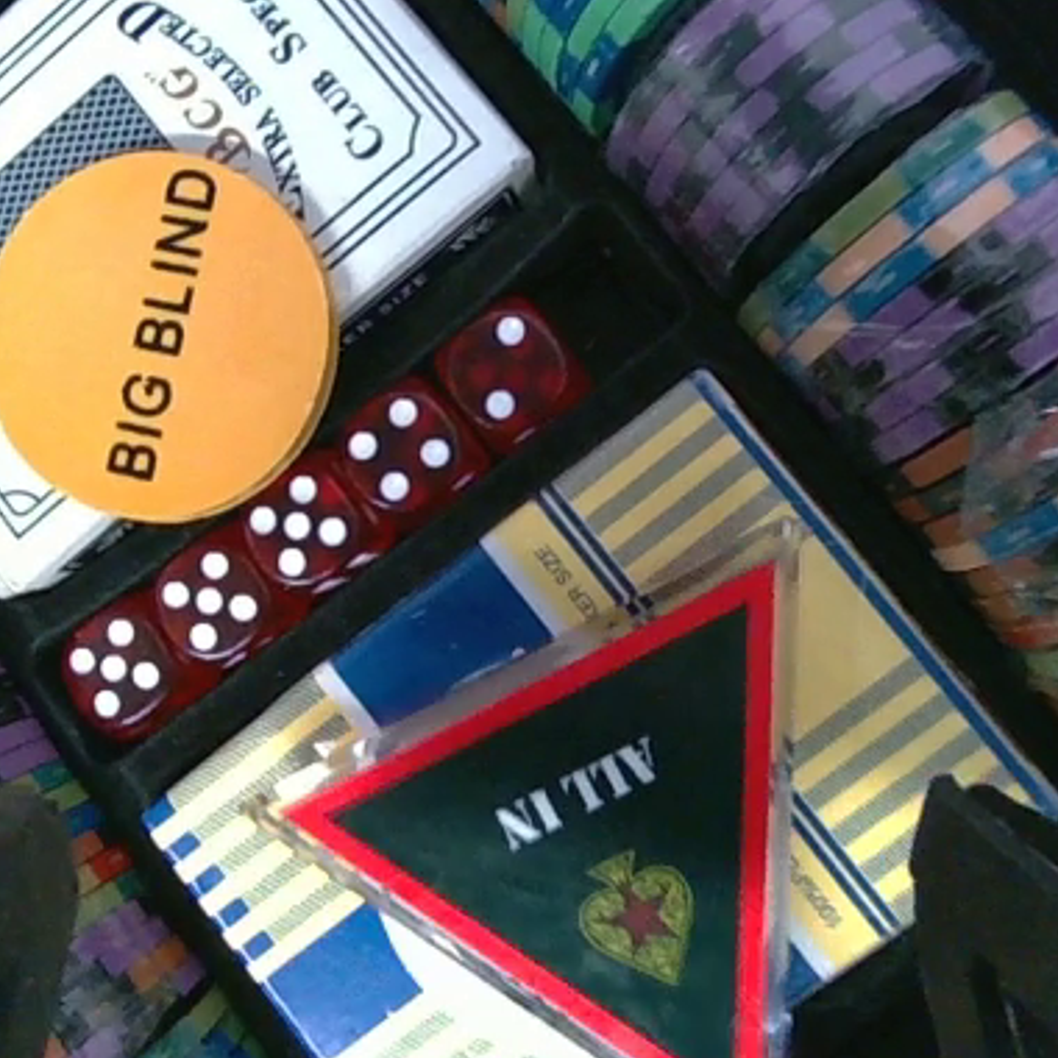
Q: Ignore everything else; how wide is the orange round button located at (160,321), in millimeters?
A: 47 mm
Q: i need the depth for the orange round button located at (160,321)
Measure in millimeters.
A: 137 mm
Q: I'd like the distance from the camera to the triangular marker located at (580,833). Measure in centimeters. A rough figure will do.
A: 12 cm
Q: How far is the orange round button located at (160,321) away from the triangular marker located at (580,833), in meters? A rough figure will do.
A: 0.08 m
